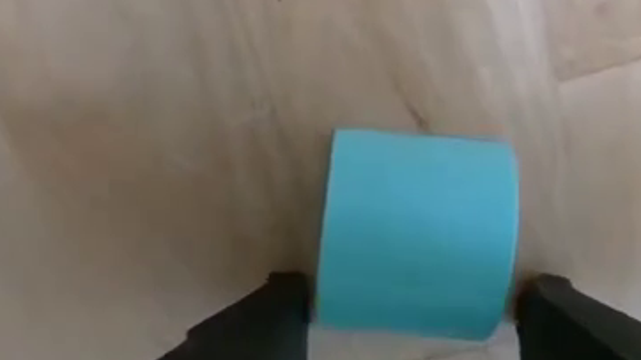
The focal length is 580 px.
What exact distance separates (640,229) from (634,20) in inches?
1.40

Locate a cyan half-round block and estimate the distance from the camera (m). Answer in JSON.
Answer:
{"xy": [420, 231], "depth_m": 0.081}

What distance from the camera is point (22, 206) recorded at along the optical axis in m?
0.103

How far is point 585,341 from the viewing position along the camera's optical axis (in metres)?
0.077

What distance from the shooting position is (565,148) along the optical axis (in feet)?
0.305

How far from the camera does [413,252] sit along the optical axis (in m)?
0.081

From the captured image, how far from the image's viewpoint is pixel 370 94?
3.66 inches

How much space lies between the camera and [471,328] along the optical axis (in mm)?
86

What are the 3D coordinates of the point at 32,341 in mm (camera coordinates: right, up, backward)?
(-53, -30, -111)

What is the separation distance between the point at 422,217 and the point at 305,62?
1.23 inches

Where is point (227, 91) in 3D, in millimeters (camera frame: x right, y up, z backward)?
(-15, 14, -95)

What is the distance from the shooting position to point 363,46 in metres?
0.091

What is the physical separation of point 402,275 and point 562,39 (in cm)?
4.5

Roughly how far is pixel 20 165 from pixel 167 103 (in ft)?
0.091

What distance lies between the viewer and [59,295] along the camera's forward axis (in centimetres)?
10.7

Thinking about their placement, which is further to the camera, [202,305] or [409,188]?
[202,305]

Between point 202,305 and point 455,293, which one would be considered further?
point 202,305
